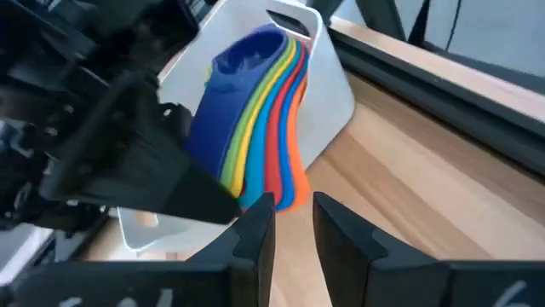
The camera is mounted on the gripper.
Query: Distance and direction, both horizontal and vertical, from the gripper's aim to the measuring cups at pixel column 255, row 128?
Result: Left by 0.019 metres / up by 0.016 metres.
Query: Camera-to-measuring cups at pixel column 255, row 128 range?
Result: 0.149 metres.
